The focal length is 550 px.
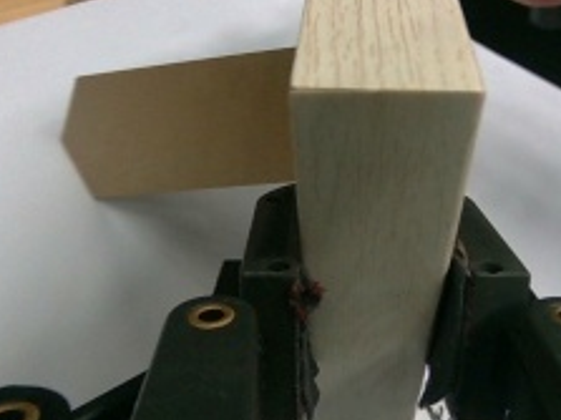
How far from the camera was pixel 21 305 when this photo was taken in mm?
235

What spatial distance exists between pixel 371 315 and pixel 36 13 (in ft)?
1.37

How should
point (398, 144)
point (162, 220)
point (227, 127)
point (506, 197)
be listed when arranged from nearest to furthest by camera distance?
point (398, 144), point (227, 127), point (162, 220), point (506, 197)

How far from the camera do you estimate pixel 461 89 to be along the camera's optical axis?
0.203 ft

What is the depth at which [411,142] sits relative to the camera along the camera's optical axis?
66 mm

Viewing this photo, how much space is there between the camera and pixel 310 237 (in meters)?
0.08

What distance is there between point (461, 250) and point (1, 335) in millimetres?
204

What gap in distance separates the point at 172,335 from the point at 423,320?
4.0 cm

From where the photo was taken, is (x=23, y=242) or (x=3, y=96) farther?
(x=3, y=96)

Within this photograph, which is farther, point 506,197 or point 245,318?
point 506,197

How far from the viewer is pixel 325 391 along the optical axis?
98 millimetres

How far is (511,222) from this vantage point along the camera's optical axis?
0.36 meters

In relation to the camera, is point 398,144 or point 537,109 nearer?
point 398,144

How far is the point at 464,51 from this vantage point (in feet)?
0.22

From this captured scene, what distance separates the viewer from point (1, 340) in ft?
0.73

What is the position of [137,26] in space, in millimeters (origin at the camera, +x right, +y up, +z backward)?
(-104, 134, -404)

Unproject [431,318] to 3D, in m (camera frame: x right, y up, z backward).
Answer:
(0.024, -0.017, -0.085)

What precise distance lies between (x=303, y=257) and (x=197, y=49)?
351 millimetres

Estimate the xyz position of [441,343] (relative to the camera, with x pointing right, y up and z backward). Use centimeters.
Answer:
(2.6, -2.1, -8.5)

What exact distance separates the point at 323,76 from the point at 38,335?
20.5 centimetres

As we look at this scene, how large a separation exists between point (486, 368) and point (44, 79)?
32.9cm

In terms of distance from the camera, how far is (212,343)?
2.63 inches

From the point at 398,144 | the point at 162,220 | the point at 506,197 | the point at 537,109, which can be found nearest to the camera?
the point at 398,144
